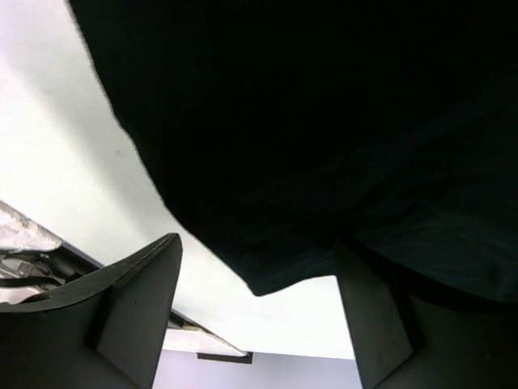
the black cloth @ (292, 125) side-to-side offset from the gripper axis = Right by 0.4 in.
